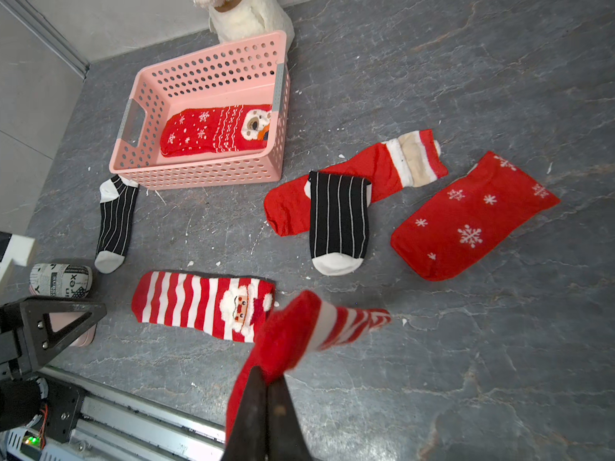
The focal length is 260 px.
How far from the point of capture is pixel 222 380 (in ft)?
1.102

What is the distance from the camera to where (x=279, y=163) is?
1.312 feet

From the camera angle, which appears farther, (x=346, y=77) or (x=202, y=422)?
(x=346, y=77)

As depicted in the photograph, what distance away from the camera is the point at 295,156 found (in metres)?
0.418

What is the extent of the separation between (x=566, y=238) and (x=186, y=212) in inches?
19.73

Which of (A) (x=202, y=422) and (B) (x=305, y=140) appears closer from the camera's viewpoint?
(A) (x=202, y=422)

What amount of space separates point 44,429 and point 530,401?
0.636 m

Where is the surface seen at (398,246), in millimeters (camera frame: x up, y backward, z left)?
(-18, -341, -109)

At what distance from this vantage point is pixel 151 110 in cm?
45.9

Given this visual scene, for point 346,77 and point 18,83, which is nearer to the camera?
point 346,77

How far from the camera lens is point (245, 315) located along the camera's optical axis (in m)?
0.344

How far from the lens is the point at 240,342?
0.347 m

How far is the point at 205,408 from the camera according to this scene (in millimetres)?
328

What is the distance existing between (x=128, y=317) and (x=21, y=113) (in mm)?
626

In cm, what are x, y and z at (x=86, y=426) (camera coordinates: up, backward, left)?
(-27.7, -34.5, 33.5)

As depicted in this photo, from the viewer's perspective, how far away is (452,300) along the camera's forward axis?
0.323m

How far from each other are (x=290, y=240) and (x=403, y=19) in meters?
0.398
